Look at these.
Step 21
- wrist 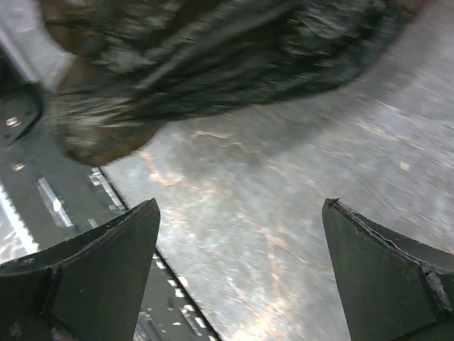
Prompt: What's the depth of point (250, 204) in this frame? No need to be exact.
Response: The camera is 11 in from point (250, 204).

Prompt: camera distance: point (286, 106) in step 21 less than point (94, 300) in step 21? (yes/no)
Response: No.

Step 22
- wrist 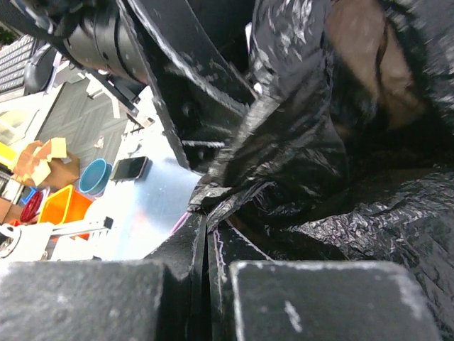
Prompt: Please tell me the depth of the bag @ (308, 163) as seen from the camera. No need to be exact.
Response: Looks like 5 in.

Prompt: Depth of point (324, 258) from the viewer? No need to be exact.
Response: The camera is 6 in from point (324, 258).

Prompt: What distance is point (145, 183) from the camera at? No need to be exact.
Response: About 32 in.

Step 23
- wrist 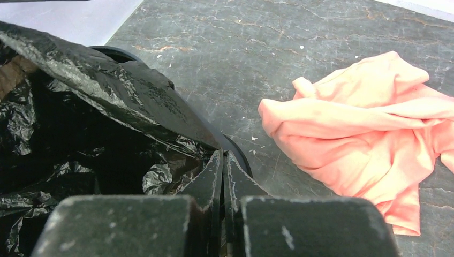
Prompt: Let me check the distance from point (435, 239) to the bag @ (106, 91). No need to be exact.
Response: Around 16 in, point to point.

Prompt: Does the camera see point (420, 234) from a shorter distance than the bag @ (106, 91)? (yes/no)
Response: No.

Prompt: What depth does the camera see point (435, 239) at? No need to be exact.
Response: Somewhere near 12 in.

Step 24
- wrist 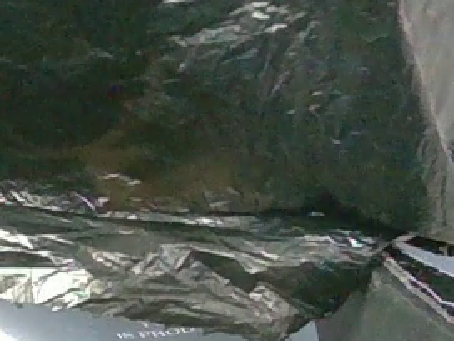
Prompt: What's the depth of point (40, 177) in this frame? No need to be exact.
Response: About 4 in.

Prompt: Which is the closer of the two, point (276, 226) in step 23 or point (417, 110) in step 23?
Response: Point (276, 226) in step 23, I think.

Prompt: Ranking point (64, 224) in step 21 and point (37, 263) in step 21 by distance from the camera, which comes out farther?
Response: Point (64, 224) in step 21, I'd say.

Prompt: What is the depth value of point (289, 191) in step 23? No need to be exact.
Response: Maybe 14 in.

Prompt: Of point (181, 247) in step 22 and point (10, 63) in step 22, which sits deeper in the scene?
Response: That's point (10, 63) in step 22.

